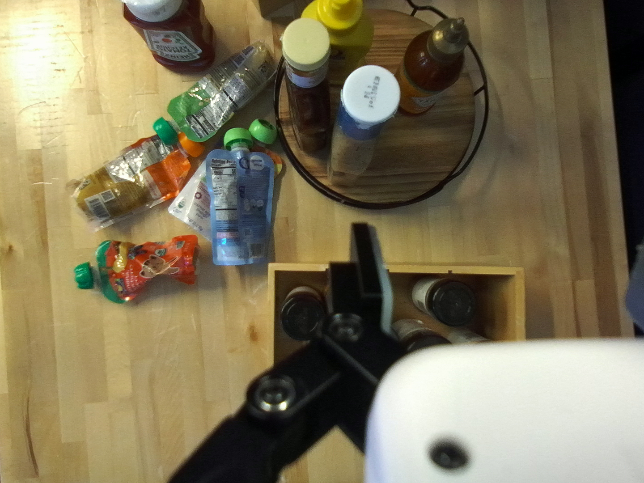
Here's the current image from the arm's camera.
Between point (553, 396) and point (118, 229), what's the distance (meters)? Answer in JSON. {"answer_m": 0.549}
How far from the camera would you say point (118, 229) is (meters)? Answer in JSON. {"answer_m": 0.550}
Please report the distance between the lens and point (427, 130). Use meters. Answer in JSON. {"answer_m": 0.542}
Point (82, 59) and point (504, 349): which is further from the camera? Answer in JSON. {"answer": "point (82, 59)"}
Would you say point (553, 396) or point (286, 175) is farther from the camera? Answer in JSON. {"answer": "point (286, 175)"}
